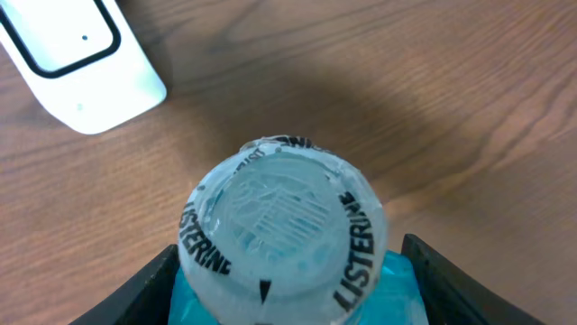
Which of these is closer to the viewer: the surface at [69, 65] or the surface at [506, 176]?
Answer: surface at [69, 65]
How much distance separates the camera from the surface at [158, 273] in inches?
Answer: 2.8
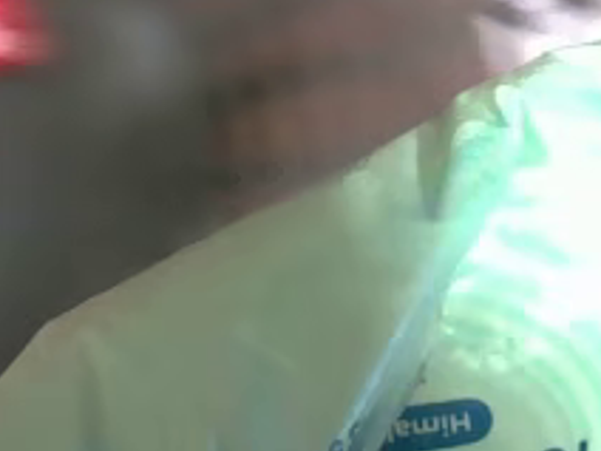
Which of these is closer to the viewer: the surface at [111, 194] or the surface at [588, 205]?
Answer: surface at [588, 205]
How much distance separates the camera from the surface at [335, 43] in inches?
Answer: 14.0
